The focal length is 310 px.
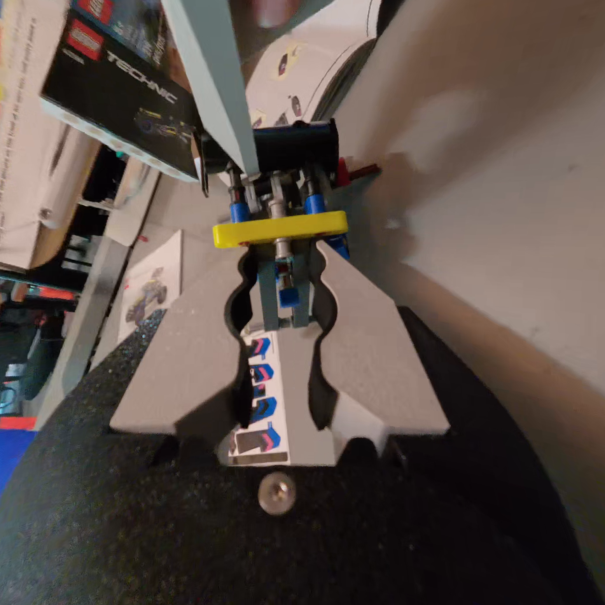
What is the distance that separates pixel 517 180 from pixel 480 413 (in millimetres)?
104

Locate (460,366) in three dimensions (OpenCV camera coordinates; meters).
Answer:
(0.038, 0.015, 0.081)

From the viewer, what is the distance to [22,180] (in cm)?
29.5

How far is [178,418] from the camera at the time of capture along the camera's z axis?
6.5cm

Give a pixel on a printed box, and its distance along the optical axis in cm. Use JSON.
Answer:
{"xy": [117, 66], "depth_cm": 22.4}

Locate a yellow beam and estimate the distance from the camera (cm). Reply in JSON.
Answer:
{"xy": [278, 228], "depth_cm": 12.3}

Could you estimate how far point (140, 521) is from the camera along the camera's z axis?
0.157 ft

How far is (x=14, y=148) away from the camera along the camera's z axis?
0.942 feet

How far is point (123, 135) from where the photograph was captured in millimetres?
238

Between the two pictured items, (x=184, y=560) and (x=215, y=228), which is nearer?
(x=184, y=560)

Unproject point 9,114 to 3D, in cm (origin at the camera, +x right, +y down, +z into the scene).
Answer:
(-29.7, -19.2, 28.0)

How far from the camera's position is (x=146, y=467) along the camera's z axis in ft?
0.189

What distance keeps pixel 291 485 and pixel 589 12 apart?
19.4cm

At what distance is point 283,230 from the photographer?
12.4 cm

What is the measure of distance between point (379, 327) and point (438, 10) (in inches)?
7.48

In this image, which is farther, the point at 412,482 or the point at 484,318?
the point at 484,318

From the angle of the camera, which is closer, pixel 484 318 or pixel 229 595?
pixel 229 595

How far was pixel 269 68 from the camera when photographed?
0.778 feet

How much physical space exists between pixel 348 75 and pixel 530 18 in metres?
0.098
